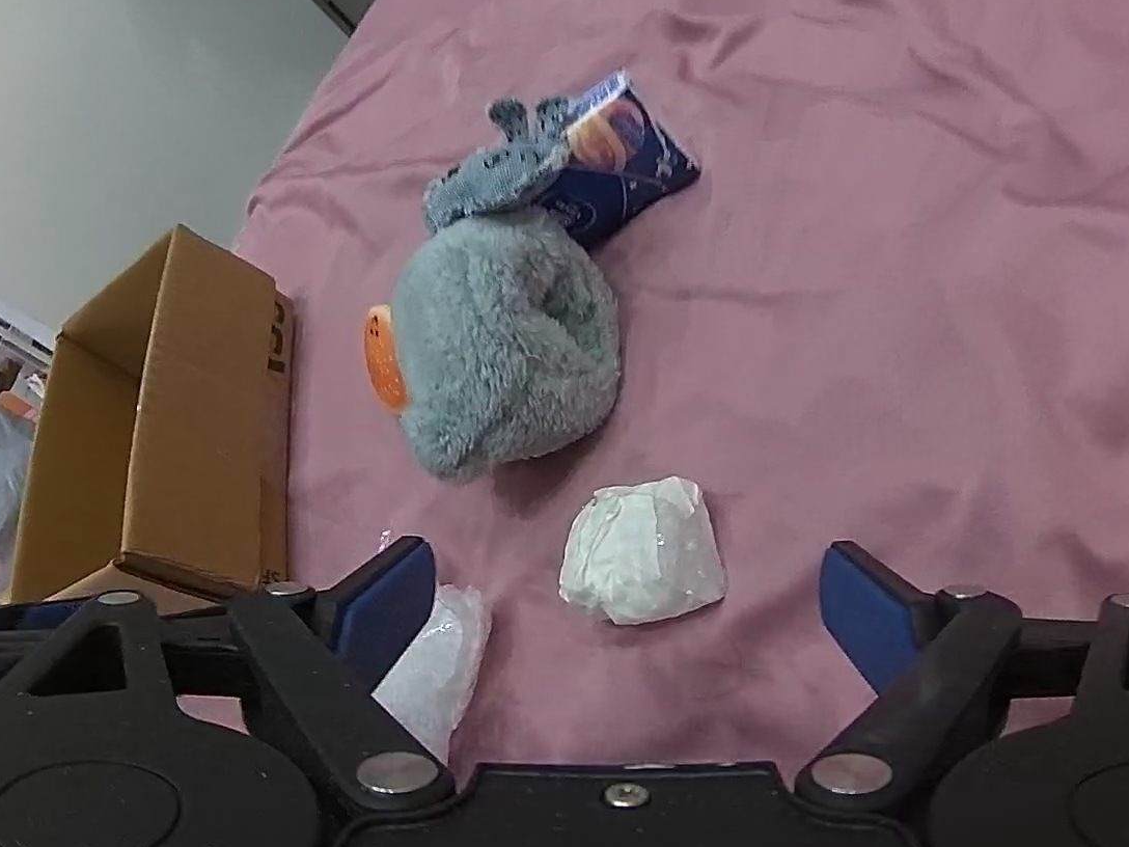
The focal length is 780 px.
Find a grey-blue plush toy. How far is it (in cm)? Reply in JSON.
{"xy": [492, 351], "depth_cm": 24.1}
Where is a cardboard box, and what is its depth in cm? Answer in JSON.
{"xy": [158, 468], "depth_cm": 30.2}
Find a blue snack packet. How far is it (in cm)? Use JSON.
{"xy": [625, 164], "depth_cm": 30.2}
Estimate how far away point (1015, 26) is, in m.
0.261
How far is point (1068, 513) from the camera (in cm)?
17.0
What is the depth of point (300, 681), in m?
0.068
